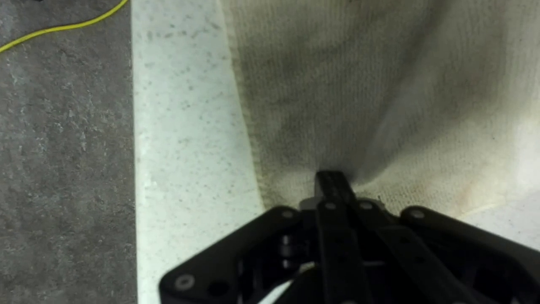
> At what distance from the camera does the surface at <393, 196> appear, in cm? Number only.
17.3
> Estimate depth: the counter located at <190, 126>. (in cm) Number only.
13.8
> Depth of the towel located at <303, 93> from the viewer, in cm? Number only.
14.1
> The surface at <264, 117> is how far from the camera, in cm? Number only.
14.3
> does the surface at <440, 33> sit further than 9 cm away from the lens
yes
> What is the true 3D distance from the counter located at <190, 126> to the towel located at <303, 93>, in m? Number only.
0.053
